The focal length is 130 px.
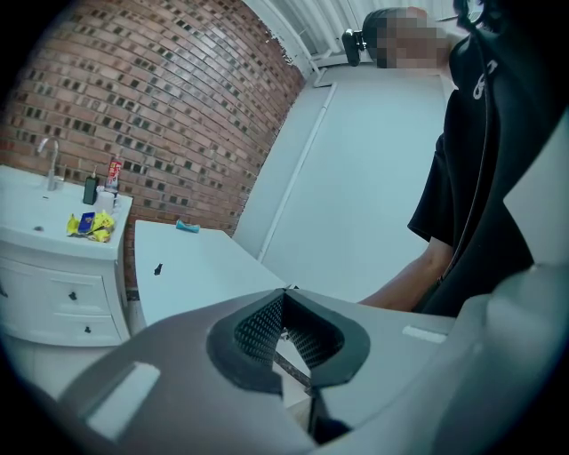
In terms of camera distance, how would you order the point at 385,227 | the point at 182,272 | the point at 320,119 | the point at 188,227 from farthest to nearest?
1. the point at 320,119
2. the point at 188,227
3. the point at 385,227
4. the point at 182,272

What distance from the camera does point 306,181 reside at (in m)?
0.887

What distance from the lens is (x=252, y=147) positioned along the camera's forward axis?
992 mm

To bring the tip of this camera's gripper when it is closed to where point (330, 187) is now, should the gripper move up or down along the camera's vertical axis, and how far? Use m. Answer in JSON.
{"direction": "up", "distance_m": 0.291}

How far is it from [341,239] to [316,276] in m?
0.271

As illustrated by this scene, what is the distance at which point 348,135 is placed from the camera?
763mm

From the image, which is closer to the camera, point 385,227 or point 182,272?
point 182,272

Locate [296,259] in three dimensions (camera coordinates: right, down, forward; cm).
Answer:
(7.4, 22.6, 85.1)

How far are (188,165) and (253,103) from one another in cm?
68.1

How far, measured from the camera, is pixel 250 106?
0.805 meters

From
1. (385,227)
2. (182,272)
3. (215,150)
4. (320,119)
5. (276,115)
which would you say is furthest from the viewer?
(276,115)

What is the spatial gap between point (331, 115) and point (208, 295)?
132.2cm

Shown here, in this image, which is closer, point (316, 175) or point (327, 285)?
point (327, 285)

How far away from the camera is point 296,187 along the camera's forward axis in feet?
3.022

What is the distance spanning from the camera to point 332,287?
28.01 inches

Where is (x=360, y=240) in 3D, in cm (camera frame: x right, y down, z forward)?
(40.9, 8.3, 67.0)

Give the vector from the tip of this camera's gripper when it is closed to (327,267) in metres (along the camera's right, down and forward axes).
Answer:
(0.240, 0.191, 0.633)

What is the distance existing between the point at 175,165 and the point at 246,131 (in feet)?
1.891

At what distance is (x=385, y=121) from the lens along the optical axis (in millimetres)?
631

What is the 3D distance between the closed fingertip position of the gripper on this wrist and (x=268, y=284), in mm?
551

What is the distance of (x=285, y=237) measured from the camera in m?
0.913

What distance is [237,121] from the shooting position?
803 mm

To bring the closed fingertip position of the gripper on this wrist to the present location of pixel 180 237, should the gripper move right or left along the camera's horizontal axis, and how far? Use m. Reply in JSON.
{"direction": "left", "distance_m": 0.551}

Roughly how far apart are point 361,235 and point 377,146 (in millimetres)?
562

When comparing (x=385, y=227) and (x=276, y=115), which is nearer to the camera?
(x=385, y=227)

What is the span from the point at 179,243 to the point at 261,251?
0.564 m

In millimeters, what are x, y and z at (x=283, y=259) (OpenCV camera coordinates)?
(-13, 233, 903)
